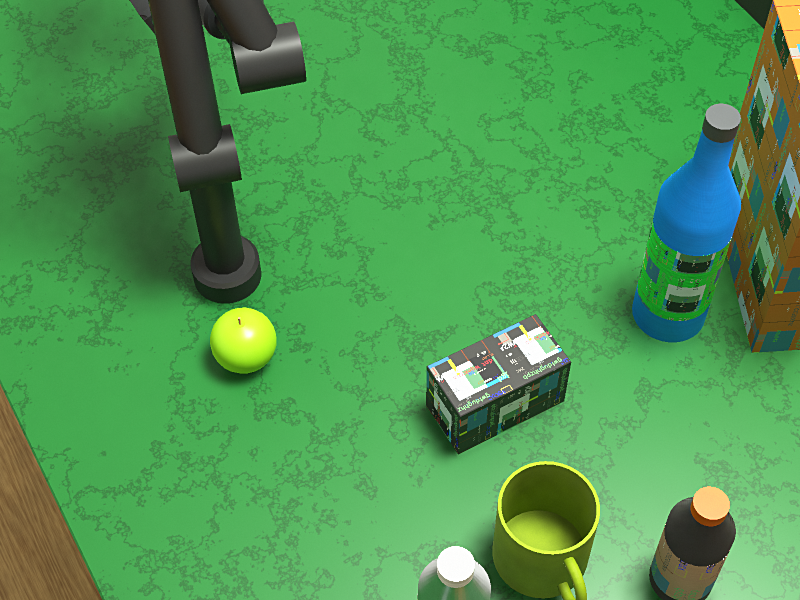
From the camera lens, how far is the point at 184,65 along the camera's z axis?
120.1 cm

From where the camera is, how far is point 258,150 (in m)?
1.548

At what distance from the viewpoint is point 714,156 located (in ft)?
3.912

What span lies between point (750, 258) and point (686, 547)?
0.354 meters

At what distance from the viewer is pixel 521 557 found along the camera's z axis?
1186mm

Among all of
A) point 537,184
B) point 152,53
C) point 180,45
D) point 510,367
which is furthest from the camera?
point 152,53

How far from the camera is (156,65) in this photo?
1625mm

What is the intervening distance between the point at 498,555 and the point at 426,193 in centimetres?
45.1

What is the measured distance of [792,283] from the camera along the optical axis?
4.231 ft

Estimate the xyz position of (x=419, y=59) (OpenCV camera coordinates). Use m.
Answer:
(0.023, -0.287, 1.627)

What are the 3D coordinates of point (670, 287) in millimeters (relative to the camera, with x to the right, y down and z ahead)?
(263, -12, 1323)

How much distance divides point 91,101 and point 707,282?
2.443ft

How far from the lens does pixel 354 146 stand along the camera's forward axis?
155.1cm

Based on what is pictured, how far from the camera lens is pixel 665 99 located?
5.208 ft

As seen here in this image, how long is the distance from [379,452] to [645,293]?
12.18 inches

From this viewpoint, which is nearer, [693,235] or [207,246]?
[693,235]

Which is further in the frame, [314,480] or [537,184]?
[537,184]

